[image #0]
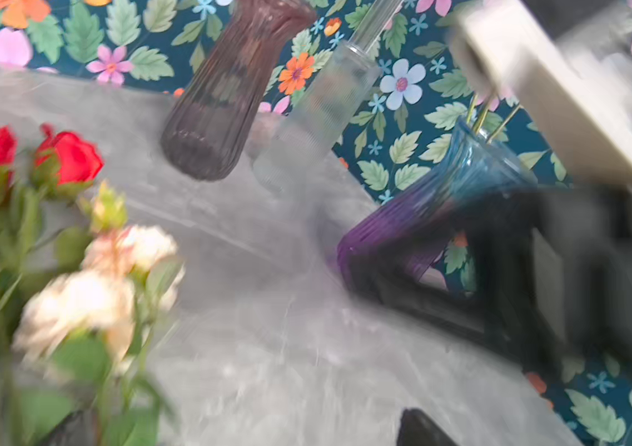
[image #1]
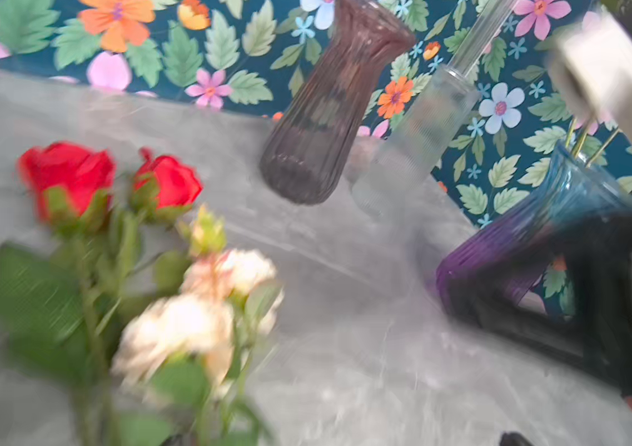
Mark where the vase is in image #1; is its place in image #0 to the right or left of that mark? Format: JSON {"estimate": "left"}
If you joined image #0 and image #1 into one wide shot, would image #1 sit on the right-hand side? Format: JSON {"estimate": "no"}
